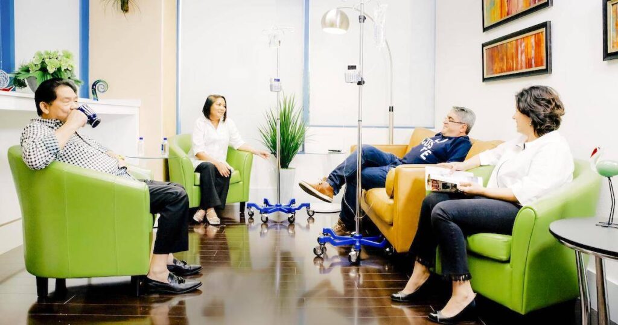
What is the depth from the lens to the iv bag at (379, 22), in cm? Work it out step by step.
Opposite edges: (380, 2), (378, 47)
Real size parallel to the image plane ≈ 33.3 cm
Apparent size = √((380 − 378)² + (47 − 2)²) = 45 px
Focal length ≈ 450 px
Depth = focal length × real size ÷ apparent size = 450 × 33.3 ÷ 45 = 333.0 cm
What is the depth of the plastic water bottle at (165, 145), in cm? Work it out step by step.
Opposite edges: (165, 136), (165, 157)
Real size parallel to the image plane ≈ 19.9 cm
Apparent size = 157 − 136 = 21 px
Depth = focal length × real size ÷ apparent size = 450 × 19.9 ÷ 21 = 426.4 cm
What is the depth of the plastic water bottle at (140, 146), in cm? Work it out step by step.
Opposite edges: (140, 136), (140, 156)
Real size parallel to the image plane ≈ 17.0 cm
Apparent size = 156 − 136 = 20 px
Depth = focal length × real size ÷ apparent size = 450 × 17.0 ÷ 20 = 382.5 cm
